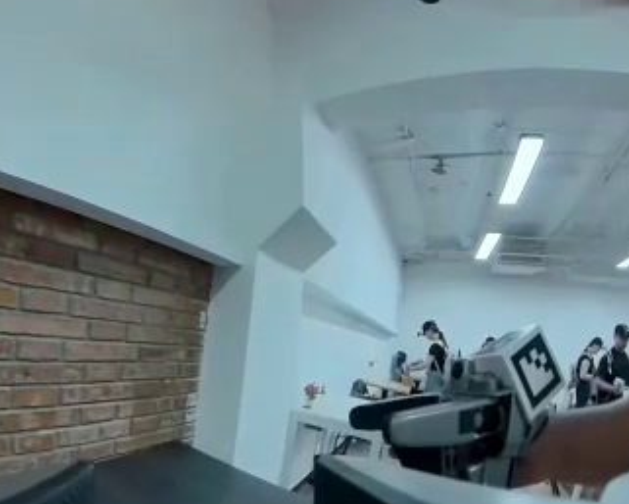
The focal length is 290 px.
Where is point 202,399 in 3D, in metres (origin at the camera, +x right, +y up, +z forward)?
(-0.381, -0.532, 0.924)

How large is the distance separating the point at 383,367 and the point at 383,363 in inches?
2.46

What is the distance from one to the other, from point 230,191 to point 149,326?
53.0 centimetres

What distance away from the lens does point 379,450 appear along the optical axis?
57.27 inches

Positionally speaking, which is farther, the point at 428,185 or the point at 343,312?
the point at 428,185

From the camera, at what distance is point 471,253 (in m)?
5.259

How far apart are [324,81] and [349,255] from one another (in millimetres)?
1323

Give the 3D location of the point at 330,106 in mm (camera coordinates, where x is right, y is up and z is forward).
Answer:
(89, 610, 1283)

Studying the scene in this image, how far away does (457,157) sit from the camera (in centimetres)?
302.7

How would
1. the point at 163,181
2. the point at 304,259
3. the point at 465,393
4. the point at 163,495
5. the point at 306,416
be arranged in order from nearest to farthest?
the point at 465,393 < the point at 163,495 < the point at 163,181 < the point at 304,259 < the point at 306,416

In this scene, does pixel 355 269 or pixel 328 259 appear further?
pixel 355 269

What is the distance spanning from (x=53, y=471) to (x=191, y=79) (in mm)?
1056

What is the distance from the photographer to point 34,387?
0.410 metres

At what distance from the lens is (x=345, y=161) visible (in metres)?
2.491

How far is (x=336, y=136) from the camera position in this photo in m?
1.478

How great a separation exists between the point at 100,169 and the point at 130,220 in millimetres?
138

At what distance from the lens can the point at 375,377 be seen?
4.033 metres

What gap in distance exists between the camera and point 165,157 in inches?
28.52

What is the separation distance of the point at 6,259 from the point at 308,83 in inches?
51.38

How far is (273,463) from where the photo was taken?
3.493 feet

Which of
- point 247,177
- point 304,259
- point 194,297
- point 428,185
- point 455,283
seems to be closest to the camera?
point 194,297

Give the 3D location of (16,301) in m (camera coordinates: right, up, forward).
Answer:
(-0.620, -0.075, 0.411)
